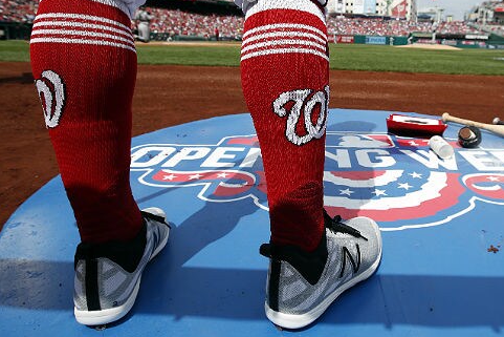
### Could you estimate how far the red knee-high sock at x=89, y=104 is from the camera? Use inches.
23.9 inches

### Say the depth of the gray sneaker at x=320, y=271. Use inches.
24.1 inches

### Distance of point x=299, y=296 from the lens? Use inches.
23.9 inches

